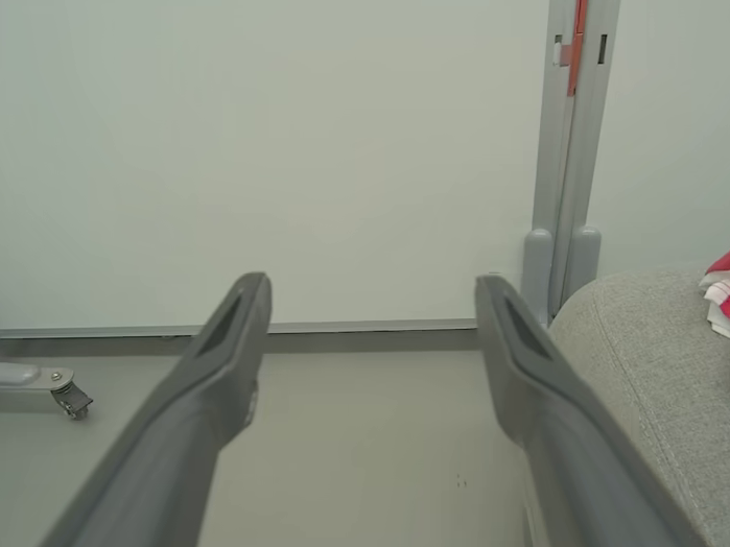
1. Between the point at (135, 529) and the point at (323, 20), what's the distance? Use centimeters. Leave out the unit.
66.4
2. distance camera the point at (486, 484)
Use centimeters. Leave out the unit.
65.9
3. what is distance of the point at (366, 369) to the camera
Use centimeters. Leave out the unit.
85.6
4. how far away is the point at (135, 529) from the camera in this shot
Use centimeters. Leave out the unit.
6.0
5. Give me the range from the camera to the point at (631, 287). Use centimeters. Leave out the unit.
43.0
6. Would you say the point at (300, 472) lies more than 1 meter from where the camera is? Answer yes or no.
No
